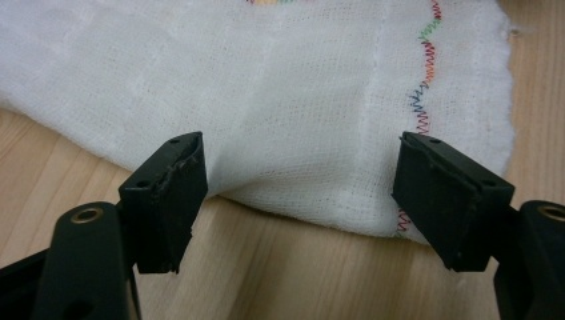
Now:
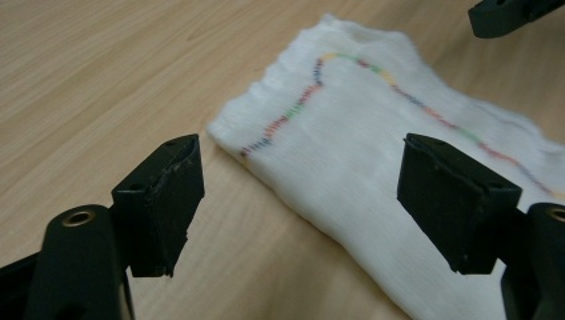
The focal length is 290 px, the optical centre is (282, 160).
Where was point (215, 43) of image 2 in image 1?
out of view
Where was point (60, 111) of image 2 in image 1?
out of view
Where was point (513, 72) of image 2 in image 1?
out of view
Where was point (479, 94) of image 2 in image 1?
out of view
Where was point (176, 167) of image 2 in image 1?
on the gripper
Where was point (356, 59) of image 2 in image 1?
out of view
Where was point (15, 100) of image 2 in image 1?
out of view
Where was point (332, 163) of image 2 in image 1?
[32, 60]
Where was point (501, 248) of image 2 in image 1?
on the gripper
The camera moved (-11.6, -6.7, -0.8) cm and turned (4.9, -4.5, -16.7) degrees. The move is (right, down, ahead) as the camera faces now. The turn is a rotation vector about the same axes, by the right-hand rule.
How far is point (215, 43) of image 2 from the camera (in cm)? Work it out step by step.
In image 1: out of view, so can't triangulate
Depth by eye ≈ 21.8 cm
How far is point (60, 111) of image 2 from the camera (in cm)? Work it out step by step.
In image 1: out of view, so can't triangulate
Depth by eye ≈ 18.9 cm
